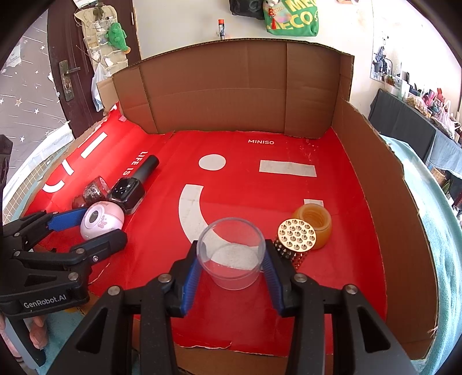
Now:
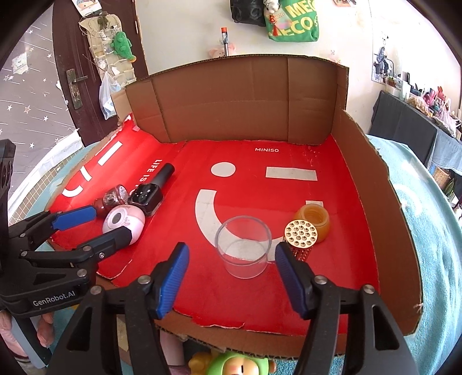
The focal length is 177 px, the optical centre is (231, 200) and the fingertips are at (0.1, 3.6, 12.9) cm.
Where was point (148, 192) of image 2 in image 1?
[128, 187]
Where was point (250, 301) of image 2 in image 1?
[238, 316]
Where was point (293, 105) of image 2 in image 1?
[291, 95]
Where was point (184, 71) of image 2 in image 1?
[174, 57]
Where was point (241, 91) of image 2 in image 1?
[235, 77]
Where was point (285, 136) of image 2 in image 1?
[282, 128]
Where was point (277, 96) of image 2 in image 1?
[274, 84]
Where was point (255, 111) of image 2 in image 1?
[249, 100]
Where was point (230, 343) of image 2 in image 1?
[213, 369]
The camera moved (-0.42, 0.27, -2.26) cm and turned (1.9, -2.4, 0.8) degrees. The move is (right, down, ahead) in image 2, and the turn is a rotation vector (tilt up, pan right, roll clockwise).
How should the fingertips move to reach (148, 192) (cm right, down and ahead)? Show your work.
Same point in image 1: (128, 187)
Lens distortion: too large to triangulate
Estimated depth ≈ 18.4 cm
Right of the camera ≈ -9.3 cm
Down from the camera ≈ -0.9 cm
Offset = (right, down, depth) - fingertips = (-9.3, -0.9, 18.4) - (0.1, 3.6, 12.9) = (-9.4, -4.5, 5.5) cm
Would the fingertips close on that exact spot? no
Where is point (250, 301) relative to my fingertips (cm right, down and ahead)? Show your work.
Same point in image 1: (238, 316)
Lens distortion: too large to triangulate
Estimated depth ≈ 11.7 cm
Right of the camera ≈ 1.4 cm
Down from the camera ≈ 7.6 cm
Offset = (right, down, depth) - fingertips = (1.4, 7.6, 11.7) - (0.1, 3.6, 12.9) = (1.3, 4.0, -1.2) cm
Would the fingertips close on that exact spot? no
